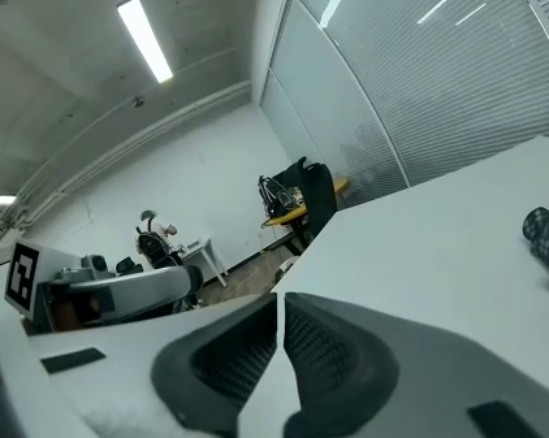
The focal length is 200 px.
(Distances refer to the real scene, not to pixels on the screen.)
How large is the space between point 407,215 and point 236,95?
289.7 cm

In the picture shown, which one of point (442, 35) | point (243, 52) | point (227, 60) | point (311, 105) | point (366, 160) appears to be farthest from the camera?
point (227, 60)

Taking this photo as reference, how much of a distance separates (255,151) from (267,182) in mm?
1282

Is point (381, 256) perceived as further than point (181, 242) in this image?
No

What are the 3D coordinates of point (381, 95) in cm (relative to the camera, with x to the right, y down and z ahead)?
(65.0, -73.5, 94.2)

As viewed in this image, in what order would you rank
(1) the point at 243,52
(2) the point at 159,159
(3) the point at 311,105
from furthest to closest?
(2) the point at 159,159
(1) the point at 243,52
(3) the point at 311,105

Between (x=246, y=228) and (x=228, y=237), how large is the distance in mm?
320

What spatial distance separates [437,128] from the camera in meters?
0.753

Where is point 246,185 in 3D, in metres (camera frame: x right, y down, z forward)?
(-0.435, -0.515, 2.981)

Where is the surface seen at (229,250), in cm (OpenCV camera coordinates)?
(-70.8, 50.0, 310.3)

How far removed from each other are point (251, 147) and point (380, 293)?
9.488 ft

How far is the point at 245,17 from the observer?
1505mm

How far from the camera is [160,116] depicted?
8.857ft

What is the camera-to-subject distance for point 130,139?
2403 millimetres

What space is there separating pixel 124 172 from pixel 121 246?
1.241m

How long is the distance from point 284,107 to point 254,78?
0.752 m

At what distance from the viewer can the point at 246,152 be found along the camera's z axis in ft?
9.547

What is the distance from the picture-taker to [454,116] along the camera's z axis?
634mm

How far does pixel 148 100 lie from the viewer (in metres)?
2.316

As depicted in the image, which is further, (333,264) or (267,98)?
(267,98)

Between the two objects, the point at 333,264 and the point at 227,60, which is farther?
the point at 227,60

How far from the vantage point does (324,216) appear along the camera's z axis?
111.9 centimetres

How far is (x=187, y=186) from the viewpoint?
291.3 cm
